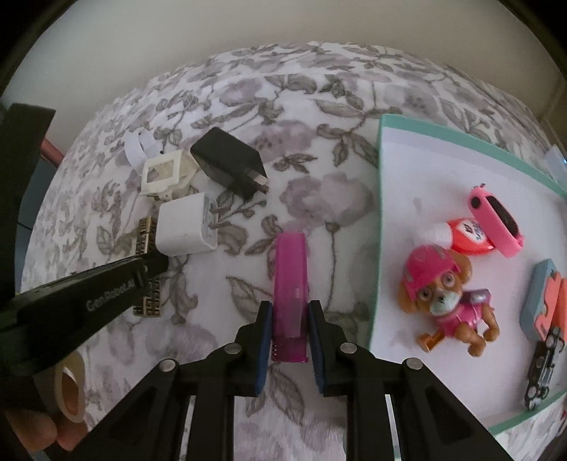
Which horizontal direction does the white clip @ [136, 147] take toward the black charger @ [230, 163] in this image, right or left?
right

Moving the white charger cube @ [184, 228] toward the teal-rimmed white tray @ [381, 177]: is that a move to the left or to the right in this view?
right

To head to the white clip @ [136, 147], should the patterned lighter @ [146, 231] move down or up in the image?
up

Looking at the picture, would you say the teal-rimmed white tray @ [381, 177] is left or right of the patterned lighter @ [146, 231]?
right

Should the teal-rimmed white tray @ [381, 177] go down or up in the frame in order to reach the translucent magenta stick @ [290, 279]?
down

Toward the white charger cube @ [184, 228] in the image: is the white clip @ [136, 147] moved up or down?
down

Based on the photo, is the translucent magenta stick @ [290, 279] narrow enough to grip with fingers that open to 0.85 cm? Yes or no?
no

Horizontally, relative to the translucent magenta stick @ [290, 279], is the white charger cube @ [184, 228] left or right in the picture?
left

